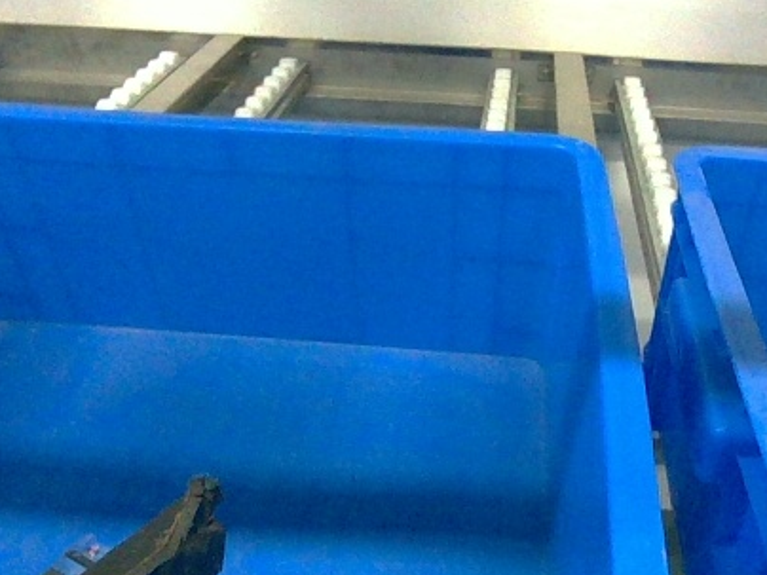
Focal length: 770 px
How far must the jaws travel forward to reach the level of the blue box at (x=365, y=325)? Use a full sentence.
Along the gripper's pointing direction, the blue box at (x=365, y=325) lies ahead of the fingertips by 14.7 inches.

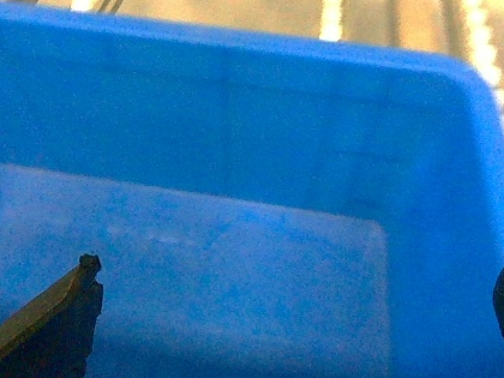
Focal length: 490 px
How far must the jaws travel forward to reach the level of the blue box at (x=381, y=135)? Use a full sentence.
Along the gripper's pointing direction, the blue box at (x=381, y=135) lies ahead of the fingertips by 7.6 inches.

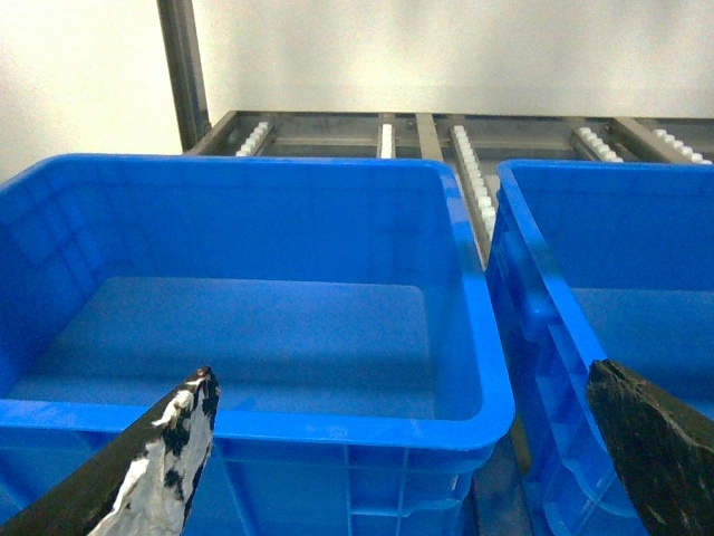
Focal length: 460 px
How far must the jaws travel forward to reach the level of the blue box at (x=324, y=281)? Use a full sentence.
Along the gripper's pointing direction, the blue box at (x=324, y=281) lies ahead of the fingertips by 15.5 inches.

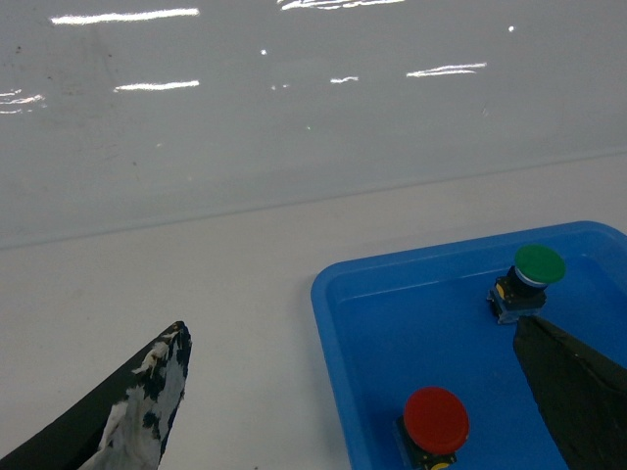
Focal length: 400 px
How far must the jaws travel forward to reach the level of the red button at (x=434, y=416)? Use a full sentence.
Along the gripper's pointing direction, the red button at (x=434, y=416) lies ahead of the fingertips by 2.9 inches.

